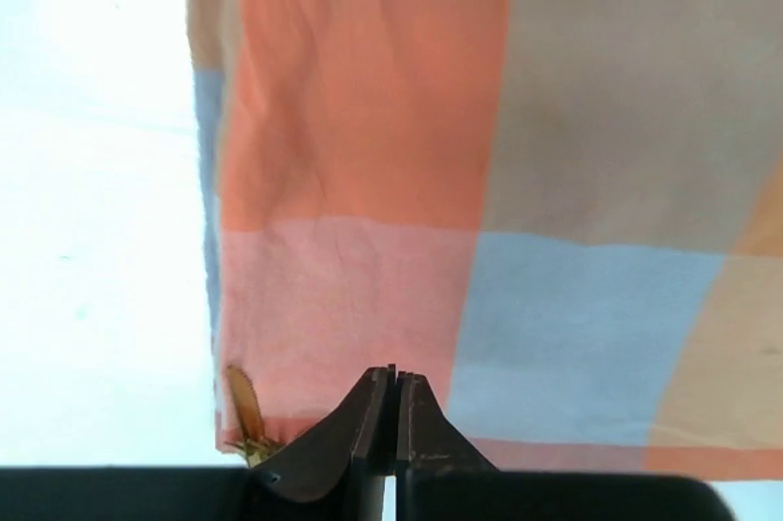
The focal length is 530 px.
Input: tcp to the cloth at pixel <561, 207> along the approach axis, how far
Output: About 7.7 centimetres.
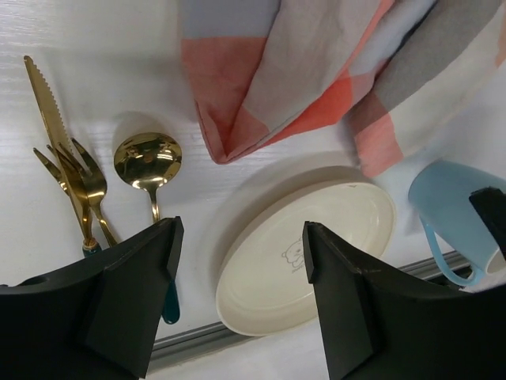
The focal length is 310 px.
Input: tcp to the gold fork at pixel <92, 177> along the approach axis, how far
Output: About 3.9 centimetres.
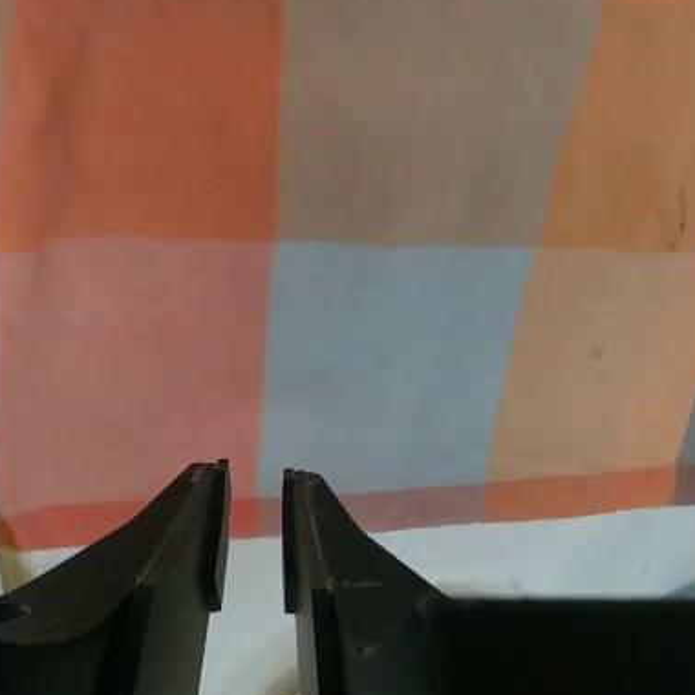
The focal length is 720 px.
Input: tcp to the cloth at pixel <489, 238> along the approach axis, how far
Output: About 13.6 centimetres.
